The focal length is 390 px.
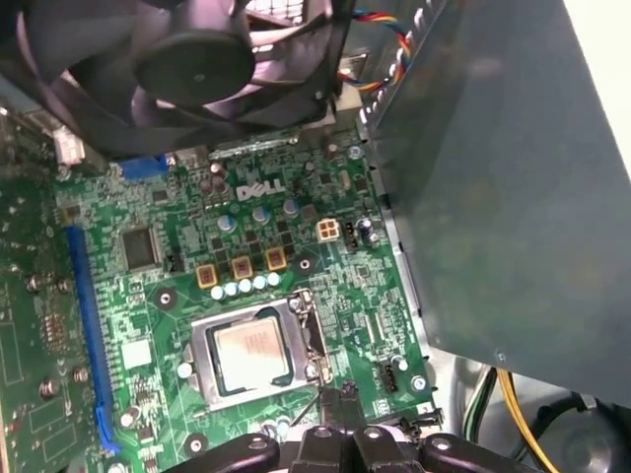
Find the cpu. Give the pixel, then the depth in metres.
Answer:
[251, 353], 0.198 metres

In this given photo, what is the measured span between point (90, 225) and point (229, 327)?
93 mm

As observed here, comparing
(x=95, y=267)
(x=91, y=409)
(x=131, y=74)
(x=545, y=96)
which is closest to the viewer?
(x=545, y=96)

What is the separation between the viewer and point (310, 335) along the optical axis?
0.677 feet

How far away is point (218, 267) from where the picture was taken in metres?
0.209

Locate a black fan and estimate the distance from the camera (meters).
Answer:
(197, 59), 0.113 meters

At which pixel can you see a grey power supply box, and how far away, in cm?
(493, 177), 12.8 cm

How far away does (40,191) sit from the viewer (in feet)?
0.583

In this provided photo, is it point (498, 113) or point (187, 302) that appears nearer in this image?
point (498, 113)

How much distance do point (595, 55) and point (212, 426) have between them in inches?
8.25

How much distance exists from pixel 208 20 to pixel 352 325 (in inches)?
6.22

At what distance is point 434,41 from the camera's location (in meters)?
0.143

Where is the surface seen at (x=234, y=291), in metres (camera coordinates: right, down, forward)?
(-0.042, 0.026, 0.201)

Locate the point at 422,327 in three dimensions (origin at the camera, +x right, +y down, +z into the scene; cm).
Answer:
(6.1, 5.0, 22.4)

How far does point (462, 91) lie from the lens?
13.3cm

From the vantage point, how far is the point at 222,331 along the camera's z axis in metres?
0.199

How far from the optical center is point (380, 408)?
207mm

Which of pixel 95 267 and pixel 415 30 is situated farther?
pixel 95 267

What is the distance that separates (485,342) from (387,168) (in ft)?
0.356

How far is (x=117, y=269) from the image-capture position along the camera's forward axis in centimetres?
20.4
